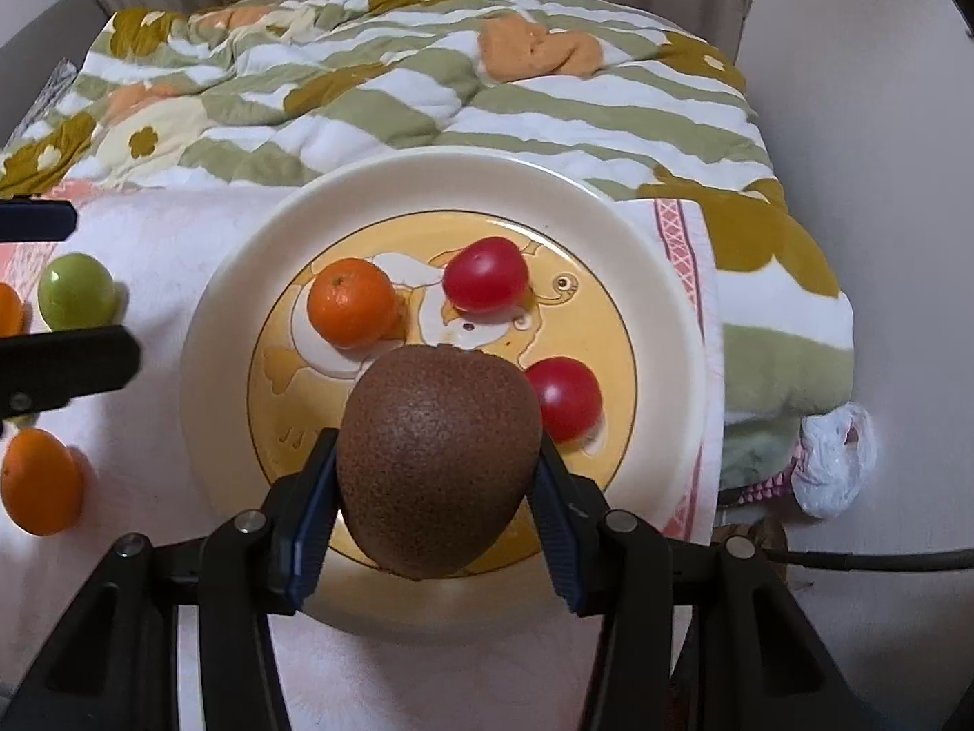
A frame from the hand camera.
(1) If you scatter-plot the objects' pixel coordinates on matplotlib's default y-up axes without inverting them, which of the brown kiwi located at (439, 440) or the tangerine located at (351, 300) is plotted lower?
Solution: the tangerine
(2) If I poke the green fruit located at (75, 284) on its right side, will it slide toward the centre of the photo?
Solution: no
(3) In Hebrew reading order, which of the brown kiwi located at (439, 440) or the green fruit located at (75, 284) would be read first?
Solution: the brown kiwi
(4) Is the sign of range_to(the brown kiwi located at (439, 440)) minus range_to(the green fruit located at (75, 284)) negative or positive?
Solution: negative
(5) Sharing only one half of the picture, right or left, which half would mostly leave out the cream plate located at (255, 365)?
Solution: right
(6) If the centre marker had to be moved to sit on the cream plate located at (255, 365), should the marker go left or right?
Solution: left
